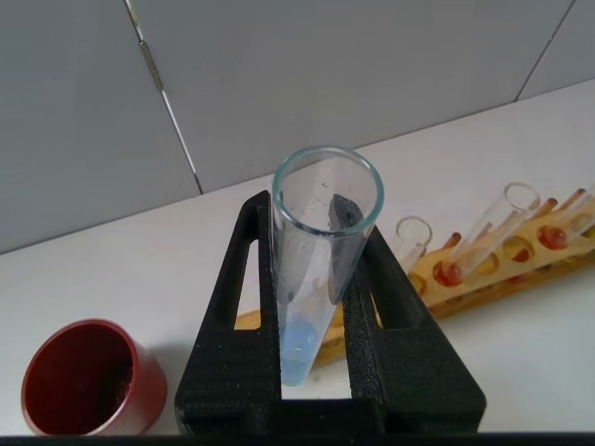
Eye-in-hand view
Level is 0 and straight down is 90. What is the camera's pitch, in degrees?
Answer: 58
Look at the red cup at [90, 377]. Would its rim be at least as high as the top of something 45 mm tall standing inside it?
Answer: yes
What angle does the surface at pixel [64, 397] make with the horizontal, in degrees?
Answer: 84
